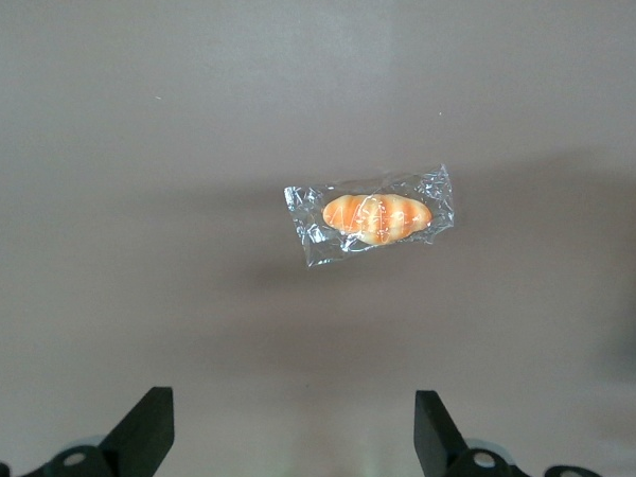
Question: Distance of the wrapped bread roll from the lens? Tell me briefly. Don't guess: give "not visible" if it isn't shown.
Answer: The depth is 49.3 cm.

